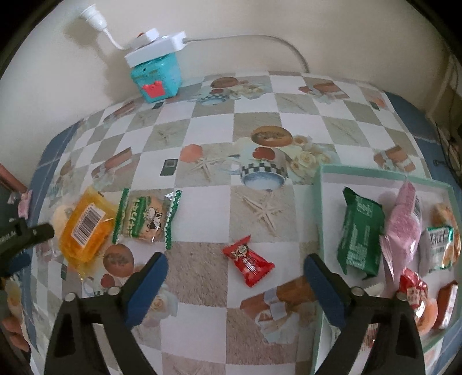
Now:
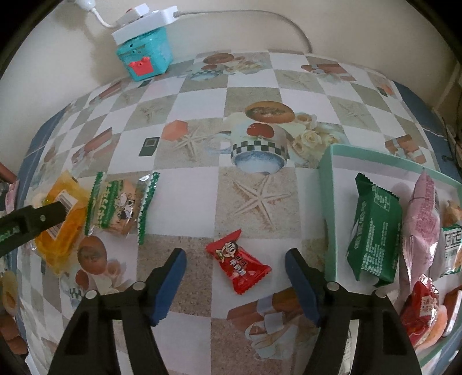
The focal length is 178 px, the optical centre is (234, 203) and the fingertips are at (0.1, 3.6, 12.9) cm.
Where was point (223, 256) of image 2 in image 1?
[237, 256]
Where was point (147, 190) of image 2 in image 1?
[171, 205]
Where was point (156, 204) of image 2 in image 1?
[180, 216]
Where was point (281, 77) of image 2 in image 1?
[281, 101]
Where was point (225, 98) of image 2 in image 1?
[233, 124]
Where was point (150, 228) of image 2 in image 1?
[175, 236]
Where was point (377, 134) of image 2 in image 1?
[366, 149]
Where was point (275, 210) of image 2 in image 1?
[277, 219]
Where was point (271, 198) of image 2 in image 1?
[274, 210]
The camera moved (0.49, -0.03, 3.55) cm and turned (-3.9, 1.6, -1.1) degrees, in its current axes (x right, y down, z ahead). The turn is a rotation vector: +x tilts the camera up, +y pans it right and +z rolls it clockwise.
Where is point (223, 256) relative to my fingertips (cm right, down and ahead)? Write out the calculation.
Same point in image 1: (237, 256)
Lens distortion: small
Without the rotation = (237, 256) rotated by (3.9, -1.6, 1.1) degrees = (231, 243)
Parallax in y = 243 - 256 = -13 px
Pixels from centre = 243 - 203 = 40 px
Depth = (focal length · move down - pixels from centre · move ahead) / parallax = (178 · (-0.03) - 40 · 3.55) / (-13) = (-5.34 - 142) / (-13) = -147.34 / (-13) = 11.3 cm
Right of the camera = (x - centre x) · depth / focal length = (223 - 234) · 11.3 / 178 = -0.7 cm
Down from the camera = (y - centre y) · depth / focal length = (256 - 203) · 11.3 / 178 = 3.4 cm
From the fingertips = (right, down, depth) - fingertips = (-0.7, 3.4, 11.3) - (0.1, 3.6, 12.9) = (-0.8, -0.2, -1.6) cm
If I closed now, would that point be between the fingertips? yes
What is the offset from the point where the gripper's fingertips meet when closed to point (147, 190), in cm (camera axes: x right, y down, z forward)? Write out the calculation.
Same point in image 1: (171, 205)
Lens distortion: too large to triangulate
Depth by eye ≈ 13.9 cm
Right of the camera ≈ -7.5 cm
Down from the camera ≈ -1.1 cm
From the fingertips = (right, down, depth) - fingertips = (-7.5, -1.1, 13.9) - (0.1, 3.6, 12.9) = (-7.6, -4.7, 1.0) cm
If I closed now, would that point be between the fingertips? no
